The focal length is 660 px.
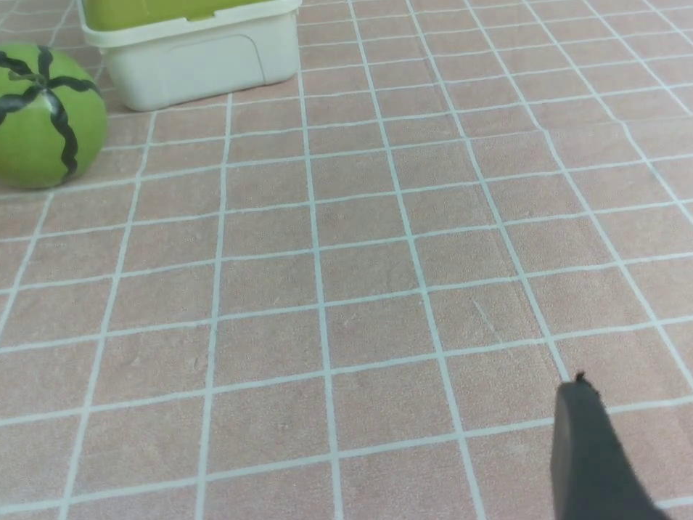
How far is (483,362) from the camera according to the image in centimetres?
26.4

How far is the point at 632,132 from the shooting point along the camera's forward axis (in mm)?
379

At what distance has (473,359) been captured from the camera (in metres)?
0.266

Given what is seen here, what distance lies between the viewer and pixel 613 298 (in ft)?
0.925

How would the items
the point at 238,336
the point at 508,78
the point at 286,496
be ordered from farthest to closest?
1. the point at 508,78
2. the point at 238,336
3. the point at 286,496

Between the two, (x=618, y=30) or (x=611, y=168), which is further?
(x=618, y=30)

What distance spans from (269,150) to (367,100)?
8.1 cm

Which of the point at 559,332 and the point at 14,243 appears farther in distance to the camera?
the point at 14,243

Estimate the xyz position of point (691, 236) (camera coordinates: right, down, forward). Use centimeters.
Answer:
(16.6, -1.1, 30.5)

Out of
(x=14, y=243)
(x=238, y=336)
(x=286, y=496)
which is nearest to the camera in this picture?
(x=286, y=496)

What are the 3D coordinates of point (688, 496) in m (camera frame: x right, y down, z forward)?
(0.114, 0.079, 0.211)

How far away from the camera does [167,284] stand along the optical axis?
12.82 inches

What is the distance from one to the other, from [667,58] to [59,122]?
1.256 feet

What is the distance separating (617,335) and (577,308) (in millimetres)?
21

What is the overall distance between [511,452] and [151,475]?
13.1cm

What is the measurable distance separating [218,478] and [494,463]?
0.324ft

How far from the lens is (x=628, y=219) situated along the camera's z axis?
1.050 feet

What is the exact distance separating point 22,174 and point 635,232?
0.317 m

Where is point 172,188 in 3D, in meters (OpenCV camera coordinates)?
(-0.099, -0.041, 0.389)

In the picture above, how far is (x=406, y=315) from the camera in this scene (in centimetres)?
29.0

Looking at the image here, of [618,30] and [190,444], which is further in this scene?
[618,30]

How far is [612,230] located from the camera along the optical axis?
316 mm

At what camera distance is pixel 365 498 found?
0.742ft
